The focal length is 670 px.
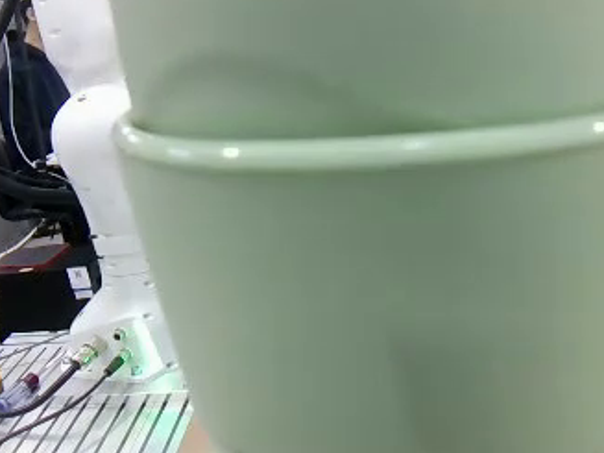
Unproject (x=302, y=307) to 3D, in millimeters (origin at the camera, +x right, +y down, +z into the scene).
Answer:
(0, 8, 66)

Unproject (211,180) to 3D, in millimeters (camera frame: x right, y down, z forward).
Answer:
(-9, -4, 64)

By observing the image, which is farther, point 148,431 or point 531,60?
point 148,431

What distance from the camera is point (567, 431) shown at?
7.1 cm

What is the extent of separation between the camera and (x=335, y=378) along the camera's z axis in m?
0.068

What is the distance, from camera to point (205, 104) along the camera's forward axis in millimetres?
65

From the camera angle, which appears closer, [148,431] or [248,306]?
[248,306]

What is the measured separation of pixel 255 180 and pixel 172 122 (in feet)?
0.044

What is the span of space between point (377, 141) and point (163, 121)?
24mm

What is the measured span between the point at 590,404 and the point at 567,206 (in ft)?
0.090

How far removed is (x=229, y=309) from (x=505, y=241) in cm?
2.9

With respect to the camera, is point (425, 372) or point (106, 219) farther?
point (106, 219)

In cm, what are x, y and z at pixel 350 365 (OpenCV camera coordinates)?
(0.5, 1.4, 6.7)

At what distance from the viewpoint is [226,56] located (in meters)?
0.061

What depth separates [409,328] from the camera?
6.4 centimetres

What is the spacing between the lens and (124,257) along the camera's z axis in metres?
0.873

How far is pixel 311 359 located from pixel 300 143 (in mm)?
23

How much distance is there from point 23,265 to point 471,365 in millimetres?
2566

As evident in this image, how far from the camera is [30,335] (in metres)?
1.089

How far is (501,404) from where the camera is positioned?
6.7 centimetres

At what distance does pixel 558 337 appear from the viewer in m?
0.065
